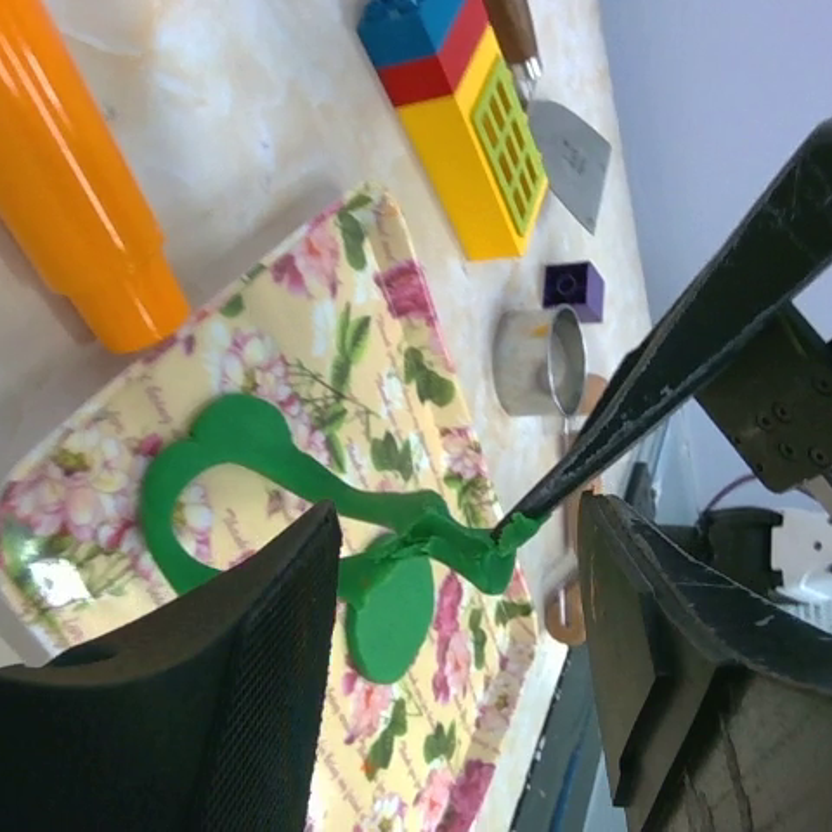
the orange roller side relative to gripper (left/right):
left
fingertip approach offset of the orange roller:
6.6 centimeters
